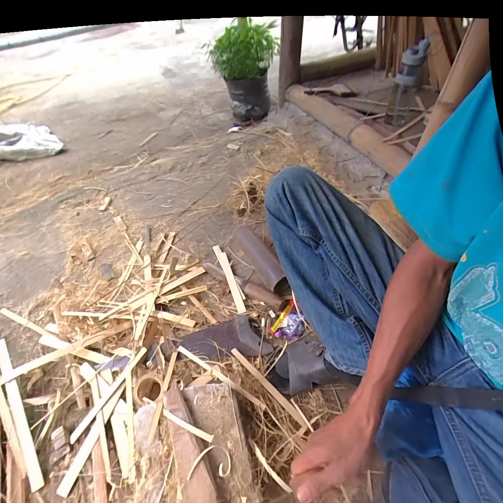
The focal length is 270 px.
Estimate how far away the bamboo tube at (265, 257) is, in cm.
81.8
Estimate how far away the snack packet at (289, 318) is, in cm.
71.0
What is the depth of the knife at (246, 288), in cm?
78.0
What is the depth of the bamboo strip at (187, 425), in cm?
48.3
